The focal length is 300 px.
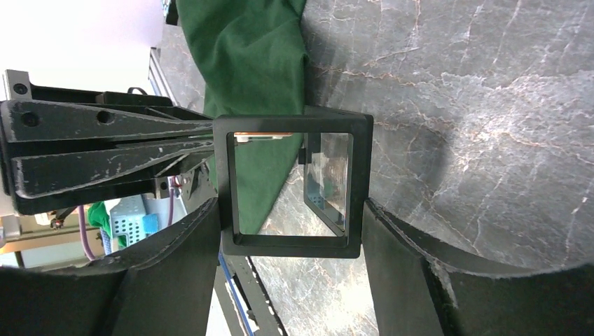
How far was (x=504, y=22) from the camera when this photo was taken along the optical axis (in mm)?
122

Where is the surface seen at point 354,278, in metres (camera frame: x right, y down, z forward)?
(0.039, 0.073, 0.200)

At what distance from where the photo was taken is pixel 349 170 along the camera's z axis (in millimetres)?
139

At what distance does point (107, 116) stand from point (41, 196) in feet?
0.176

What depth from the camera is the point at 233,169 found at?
141 mm

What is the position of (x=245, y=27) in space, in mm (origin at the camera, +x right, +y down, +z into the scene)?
(-38, -108, 231)

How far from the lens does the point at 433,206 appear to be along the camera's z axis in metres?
0.152

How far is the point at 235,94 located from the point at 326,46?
0.279ft

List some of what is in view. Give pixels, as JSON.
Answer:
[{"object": "clear window", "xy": [291, 185]}]

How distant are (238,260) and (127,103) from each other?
0.702ft

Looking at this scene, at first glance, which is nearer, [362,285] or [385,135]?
[385,135]

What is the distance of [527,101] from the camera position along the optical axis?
4.61 inches

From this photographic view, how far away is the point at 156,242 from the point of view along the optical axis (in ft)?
0.295

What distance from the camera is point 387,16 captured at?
0.167 m

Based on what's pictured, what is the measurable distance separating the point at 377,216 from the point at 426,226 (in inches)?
2.13

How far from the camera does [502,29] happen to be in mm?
122

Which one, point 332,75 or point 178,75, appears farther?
point 178,75

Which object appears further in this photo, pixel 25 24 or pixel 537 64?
pixel 25 24
